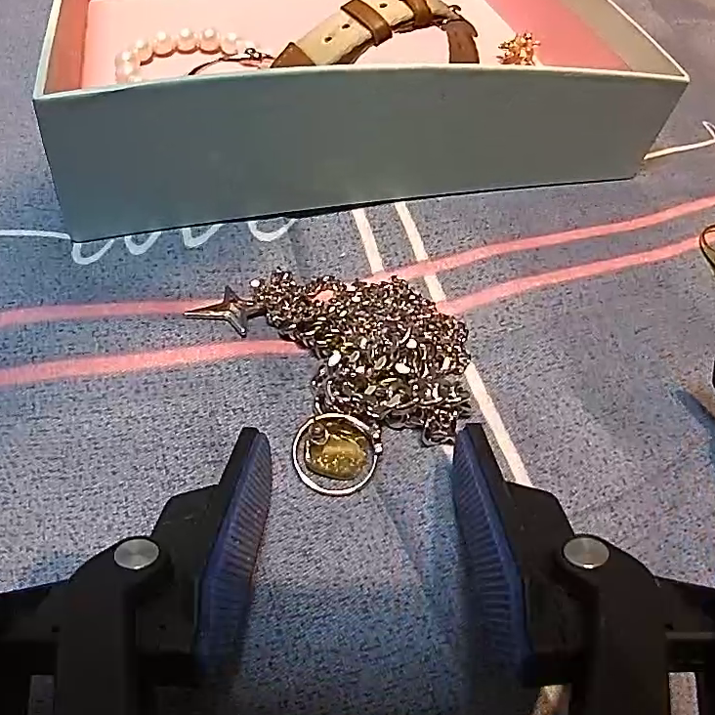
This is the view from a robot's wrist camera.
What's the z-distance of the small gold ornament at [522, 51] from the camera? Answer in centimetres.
24.2 centimetres
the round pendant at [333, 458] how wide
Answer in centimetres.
1.9 centimetres
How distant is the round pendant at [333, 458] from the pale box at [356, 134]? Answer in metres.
0.081 metres
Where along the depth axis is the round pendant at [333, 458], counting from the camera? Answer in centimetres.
12.8 centimetres
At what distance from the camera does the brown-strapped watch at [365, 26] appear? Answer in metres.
0.144 metres
